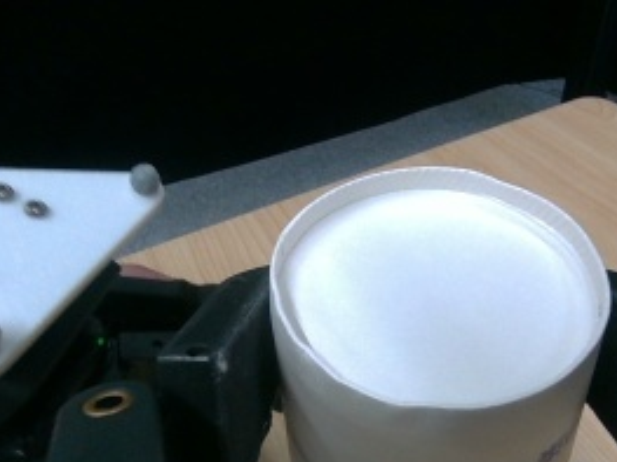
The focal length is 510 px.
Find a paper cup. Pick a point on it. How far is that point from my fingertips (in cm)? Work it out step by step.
Where the fingertips would meet: at (419, 310), depth ≈ 11.2 cm
Paper cup: at (439, 280), depth ≈ 8.5 cm
Ahead = object depth - fingertip depth = 8.5 - 11.2 = -2.7 cm
Right of the fingertips ≈ 0.1 cm
Down from the fingertips ≈ -0.7 cm
Distance = √(ahead² + right² + down²) = √((-2.7)² + 0.1² + (-0.7)²) = 2.8 cm
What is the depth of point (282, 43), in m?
1.050
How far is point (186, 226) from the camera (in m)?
1.144
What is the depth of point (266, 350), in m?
0.087
